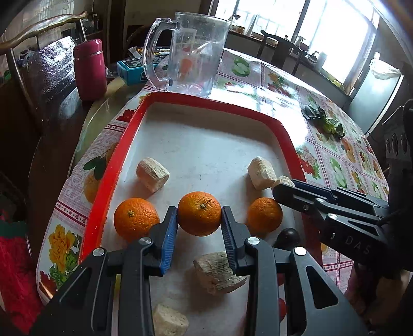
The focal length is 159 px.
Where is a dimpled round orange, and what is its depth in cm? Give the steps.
Location: (199, 213)
Endpoints: (177, 214), (221, 214)
Apparent size = 221 - 177 = 44 px
True size ≈ 3.1 cm
Distance = focal length * true size / apparent size = 159 * 3.1 / 44 = 11.2 cm
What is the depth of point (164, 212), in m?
0.14
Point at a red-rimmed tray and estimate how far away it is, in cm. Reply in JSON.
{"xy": [114, 171], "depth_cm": 12.9}
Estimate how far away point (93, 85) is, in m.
0.24
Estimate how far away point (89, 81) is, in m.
0.23
